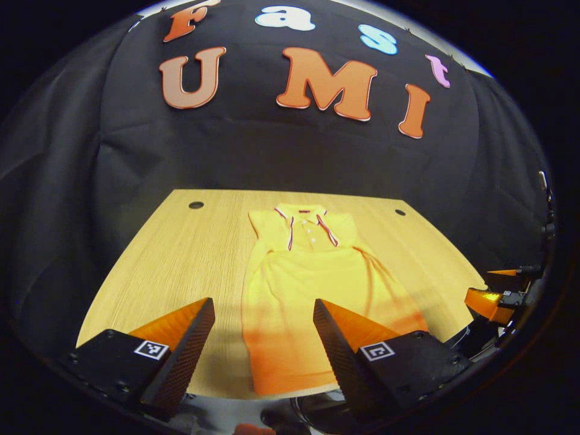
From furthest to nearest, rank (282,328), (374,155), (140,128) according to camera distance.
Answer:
(374,155) → (140,128) → (282,328)

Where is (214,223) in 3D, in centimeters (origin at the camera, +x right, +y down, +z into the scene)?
(-22.7, 2.1, 54.8)

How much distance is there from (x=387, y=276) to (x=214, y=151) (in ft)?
2.441

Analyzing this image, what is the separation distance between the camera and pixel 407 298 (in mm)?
359

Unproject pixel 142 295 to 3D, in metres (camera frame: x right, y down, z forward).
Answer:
(-0.293, 0.181, 0.276)

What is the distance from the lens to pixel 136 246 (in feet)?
1.275

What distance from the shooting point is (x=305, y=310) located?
1.069ft

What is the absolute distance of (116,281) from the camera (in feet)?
0.907

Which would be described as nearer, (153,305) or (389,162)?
(153,305)

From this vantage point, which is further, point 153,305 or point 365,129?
point 365,129

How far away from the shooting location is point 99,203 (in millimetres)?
528

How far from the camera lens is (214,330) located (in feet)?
0.859

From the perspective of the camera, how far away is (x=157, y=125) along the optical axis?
528 mm

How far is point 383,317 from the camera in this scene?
1.036ft

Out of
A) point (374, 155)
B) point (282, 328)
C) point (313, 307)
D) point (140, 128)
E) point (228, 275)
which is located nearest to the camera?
point (282, 328)

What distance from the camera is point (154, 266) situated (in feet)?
1.149

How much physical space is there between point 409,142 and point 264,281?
34.72 inches

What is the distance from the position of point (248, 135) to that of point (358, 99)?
45.1 centimetres

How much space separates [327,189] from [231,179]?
0.416 m

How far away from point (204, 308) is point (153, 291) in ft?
0.974

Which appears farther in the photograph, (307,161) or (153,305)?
(307,161)

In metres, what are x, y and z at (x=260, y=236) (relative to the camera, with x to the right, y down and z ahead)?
(-0.080, 0.058, 0.513)

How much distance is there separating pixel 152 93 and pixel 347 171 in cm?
87.5
